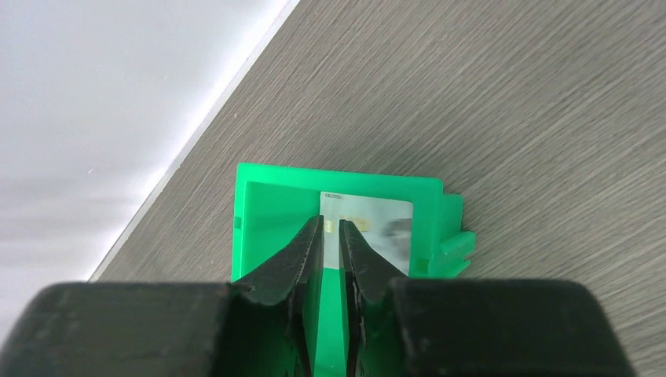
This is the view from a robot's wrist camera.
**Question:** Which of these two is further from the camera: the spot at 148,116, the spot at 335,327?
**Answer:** The spot at 148,116

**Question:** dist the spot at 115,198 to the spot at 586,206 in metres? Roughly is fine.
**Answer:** 0.46m

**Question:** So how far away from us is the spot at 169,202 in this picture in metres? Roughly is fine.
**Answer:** 0.38m

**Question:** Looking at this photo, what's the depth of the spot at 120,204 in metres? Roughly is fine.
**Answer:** 0.42m

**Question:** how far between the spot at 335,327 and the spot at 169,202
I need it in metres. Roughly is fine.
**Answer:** 0.25m

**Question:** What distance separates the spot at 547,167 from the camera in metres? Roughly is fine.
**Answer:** 0.18m

